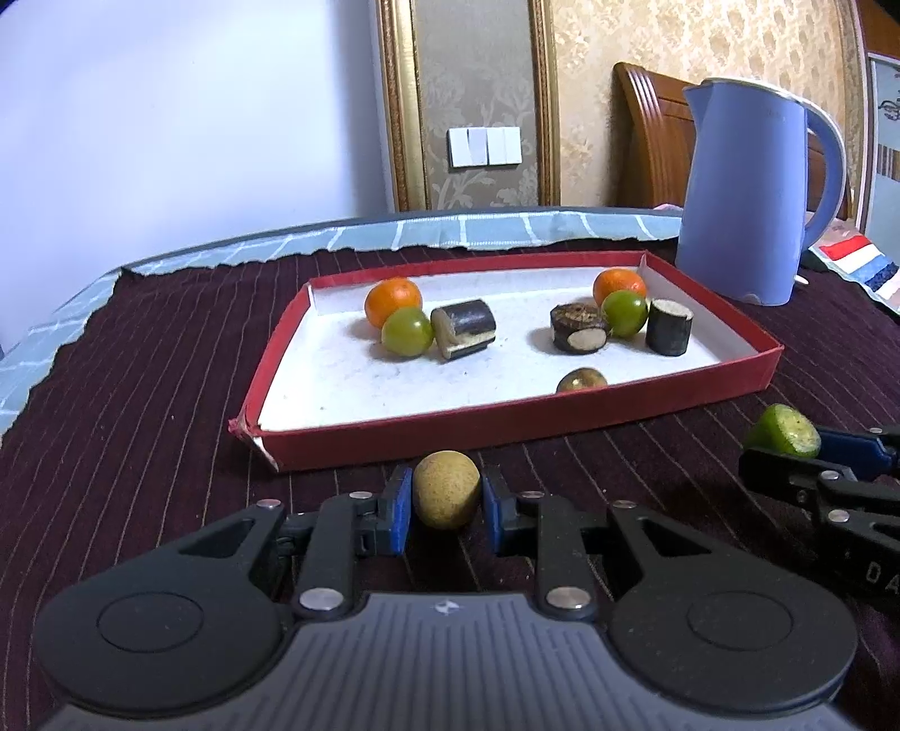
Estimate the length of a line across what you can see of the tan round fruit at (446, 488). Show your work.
Real size ~ 2.8 cm
Endpoints: (446, 450), (446, 529)
Apparent size = 529 - 450 = 79 px
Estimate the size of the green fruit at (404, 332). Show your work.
Real size ~ 3.4 cm
Endpoints: (381, 332), (433, 332)
Apparent size = 433 - 381 = 52 px
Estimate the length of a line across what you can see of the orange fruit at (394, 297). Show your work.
Real size ~ 4.1 cm
Endpoints: (365, 313), (416, 286)
Apparent size = sqrt((416 - 365)**2 + (313 - 286)**2) = 58 px
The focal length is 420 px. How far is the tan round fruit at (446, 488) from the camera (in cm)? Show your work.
Depth = focal length * real size / apparent size = 420 * 2.8 / 79 = 14.9 cm
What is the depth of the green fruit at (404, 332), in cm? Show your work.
Depth = focal length * real size / apparent size = 420 * 3.4 / 52 = 27.5 cm
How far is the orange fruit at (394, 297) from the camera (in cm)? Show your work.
Depth = focal length * real size / apparent size = 420 * 4.1 / 58 = 29.7 cm
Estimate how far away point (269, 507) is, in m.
0.092
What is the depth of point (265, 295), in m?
0.406
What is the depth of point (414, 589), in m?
0.148
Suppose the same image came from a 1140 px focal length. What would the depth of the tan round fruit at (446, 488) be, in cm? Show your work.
Depth = focal length * real size / apparent size = 1140 * 2.8 / 79 = 40.4 cm
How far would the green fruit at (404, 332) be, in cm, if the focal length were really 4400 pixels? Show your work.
Depth = focal length * real size / apparent size = 4400 * 3.4 / 52 = 287.7 cm
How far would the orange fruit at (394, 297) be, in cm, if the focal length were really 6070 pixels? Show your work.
Depth = focal length * real size / apparent size = 6070 * 4.1 / 58 = 429.1 cm
